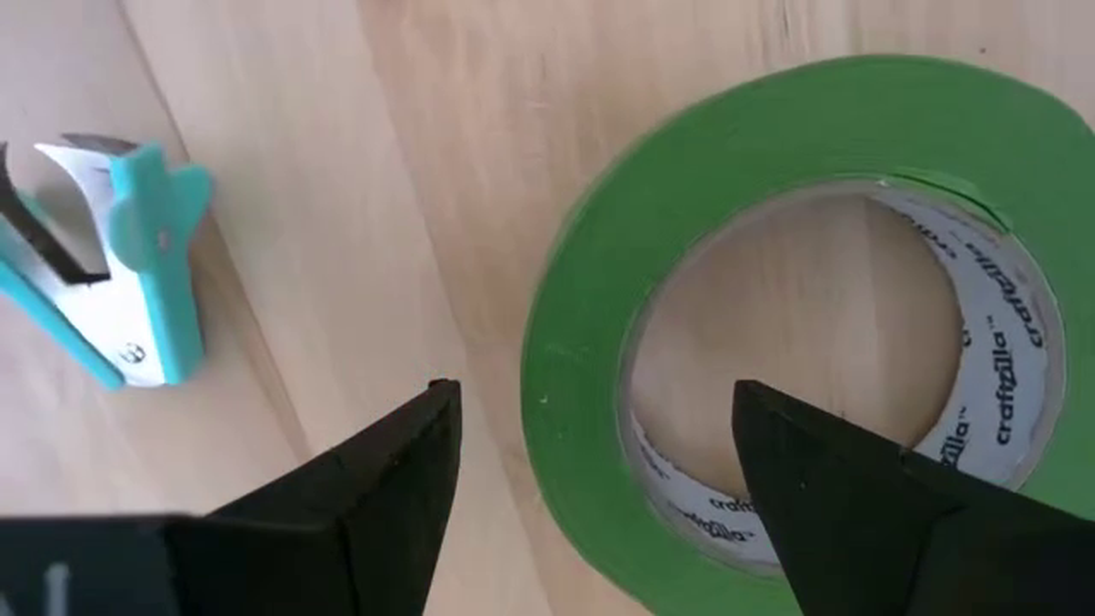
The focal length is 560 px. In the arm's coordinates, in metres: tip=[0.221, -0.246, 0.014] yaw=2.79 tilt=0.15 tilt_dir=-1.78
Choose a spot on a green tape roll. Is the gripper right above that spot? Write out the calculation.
Green tape roll: at (936, 125)
Where the gripper would land: (603, 410)
Offset right in the picture ≈ 0.055 m
Offset up in the picture ≈ 0.053 m
Picture right, in the arm's axes = (cos(yaw), sin(yaw)) = (cos(2.79), sin(2.79)) = (-0.939, 0.344)
Picture up, in the arm's axes = (-sin(yaw), cos(yaw)) = (-0.344, -0.939)
Move = offset right * picture right + offset up * picture up = 0.055 * (-0.939, 0.344) + 0.053 * (-0.344, -0.939) = (-0.070, -0.031) m
Target = tip + move = (0.221, -0.246) + (-0.070, -0.031) = (0.151, -0.277) m
Length of the move = sqrt((-0.070)^2 + (-0.031)^2) = 0.077 m
Lined up (within 0.02 m)? 0.077 >= 0.02, so no
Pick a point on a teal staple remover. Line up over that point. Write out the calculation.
Teal staple remover: at (115, 310)
Where the gripper would land: (603, 410)
Offset right in the picture ≈ -0.103 m
Offset up in the picture ≈ 0.019 m
Picture right, in the arm's axes = (cos(yaw), sin(yaw)) = (cos(2.79), sin(2.79)) = (-0.939, 0.344)
Picture up, in the arm's axes = (-sin(yaw), cos(yaw)) = (-0.344, -0.939)
Move = offset right * picture right + offset up * picture up = -0.103 * (-0.939, 0.344) + 0.019 * (-0.344, -0.939) = (0.090, -0.053) m
Target = tip + move = (0.221, -0.246) + (0.090, -0.053) = (0.311, -0.299) m
Length of the move = sqrt(0.090^2 + (-0.053)^2) = 0.104 m
Lined up before the move (within 0.02 m)? 0.104 >= 0.02, so no
